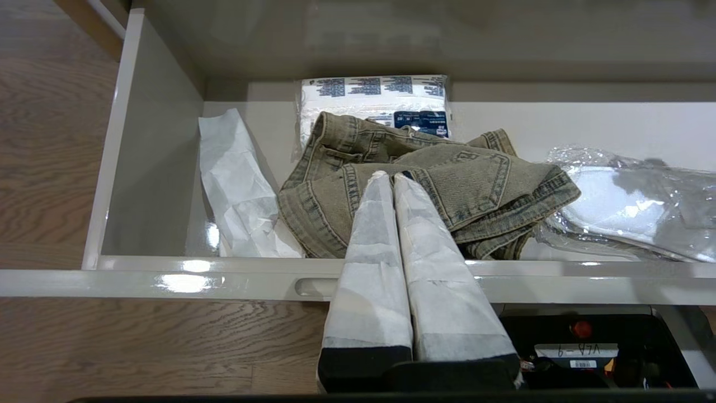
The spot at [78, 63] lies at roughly 997 mm from the camera.
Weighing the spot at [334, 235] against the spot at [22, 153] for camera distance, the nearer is the spot at [334, 235].
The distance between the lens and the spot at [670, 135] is 505 mm.
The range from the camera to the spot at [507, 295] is 270 mm.
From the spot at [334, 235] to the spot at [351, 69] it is 253 mm.
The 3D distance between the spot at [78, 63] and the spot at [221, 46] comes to 844 mm.
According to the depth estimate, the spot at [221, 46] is 442 mm from the camera.
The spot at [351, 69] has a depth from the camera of 494 mm.
